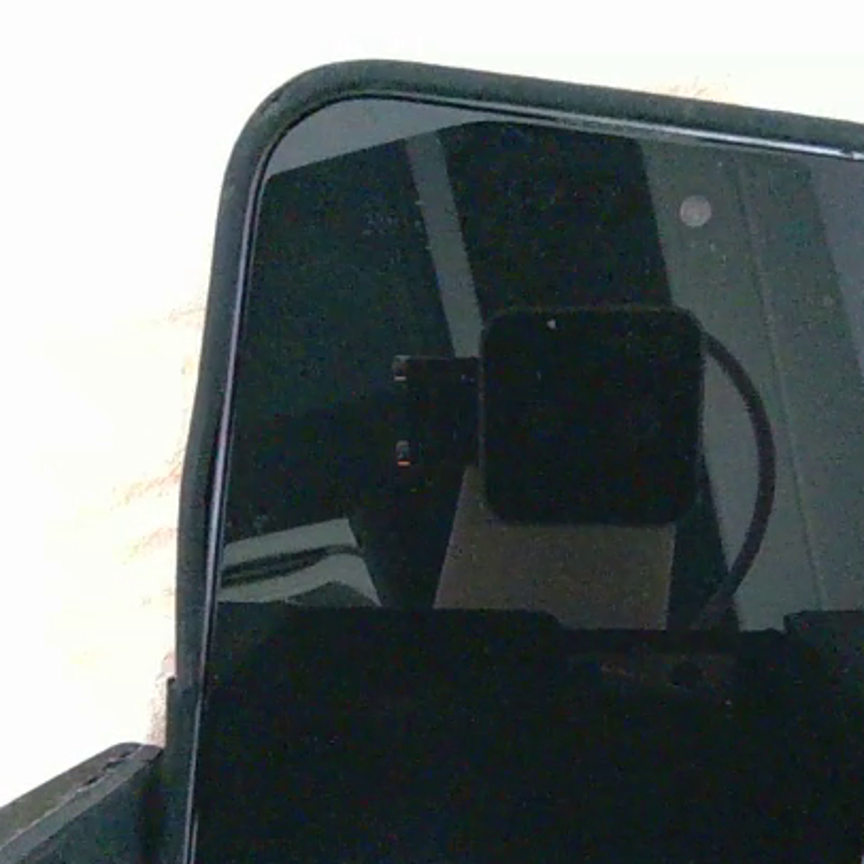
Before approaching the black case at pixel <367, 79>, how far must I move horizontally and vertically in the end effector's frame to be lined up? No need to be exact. left 2 centimeters, up 7 centimeters
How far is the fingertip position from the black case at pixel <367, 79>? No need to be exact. about 8 centimeters
